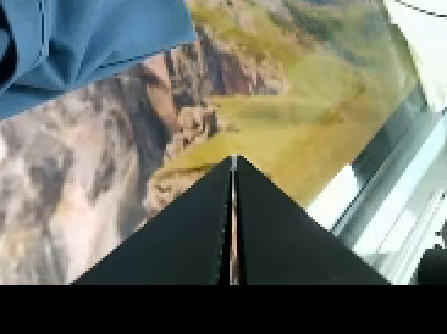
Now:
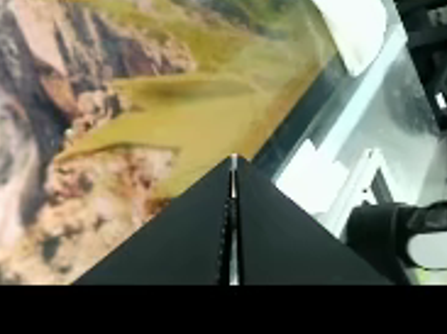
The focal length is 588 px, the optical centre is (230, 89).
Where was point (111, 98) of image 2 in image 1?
[209, 115]
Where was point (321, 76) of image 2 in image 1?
[401, 109]
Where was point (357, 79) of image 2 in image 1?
[436, 116]
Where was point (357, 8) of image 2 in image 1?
[443, 43]
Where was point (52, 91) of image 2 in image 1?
[156, 102]
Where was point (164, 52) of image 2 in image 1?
[260, 71]
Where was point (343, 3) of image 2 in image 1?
[429, 36]
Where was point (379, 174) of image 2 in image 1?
out of view
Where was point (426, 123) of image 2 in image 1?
out of view
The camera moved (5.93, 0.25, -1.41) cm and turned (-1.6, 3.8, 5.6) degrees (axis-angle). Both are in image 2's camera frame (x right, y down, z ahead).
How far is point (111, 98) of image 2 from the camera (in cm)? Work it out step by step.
In image 1: (209, 115)
Lens distortion: small
With the camera's turn undone = (209, 115) rotated by (1.6, -3.8, -5.6) degrees = (172, 103)
Shift in x = 172 - 111 = 61 px
Pixels from centre = 172 - 230 = -58 px
Depth = (focal length * move right - pixels from centre * move ahead) / shift = (588 * 5.93 - (-58) * (-1.41)) / 61 = (3486.84 - 81.78) / 61 = 3405.06 / 61 = 55.8 cm
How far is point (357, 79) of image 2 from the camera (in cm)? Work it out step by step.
In image 1: (436, 116)
Lens distortion: small
With the camera's turn undone = (436, 116) rotated by (1.6, -3.8, -5.6) degrees = (394, 81)
Shift in x = 394 - 357 = 37 px
Pixels from centre = 394 - 230 = 164 px
Depth = (focal length * move right - pixels from centre * move ahead) / shift = (588 * 5.93 - 164 * (-1.41)) / 37 = (3486.84 - (-231.24)) / 37 = 3718.08 / 37 = 100.5 cm
